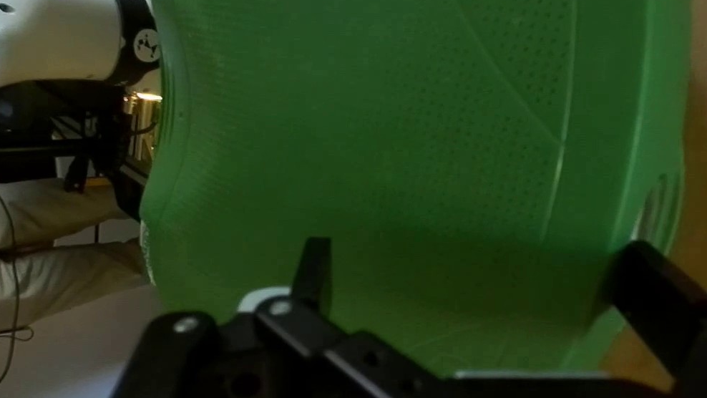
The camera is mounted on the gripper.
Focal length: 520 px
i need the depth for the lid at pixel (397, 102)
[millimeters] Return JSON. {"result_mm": 167}
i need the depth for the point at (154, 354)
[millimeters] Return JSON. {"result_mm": 100}
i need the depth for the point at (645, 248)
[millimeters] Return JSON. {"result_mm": 147}
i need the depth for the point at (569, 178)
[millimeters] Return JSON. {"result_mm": 145}
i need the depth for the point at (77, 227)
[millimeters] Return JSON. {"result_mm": 1519}
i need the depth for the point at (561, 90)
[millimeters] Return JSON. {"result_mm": 143}
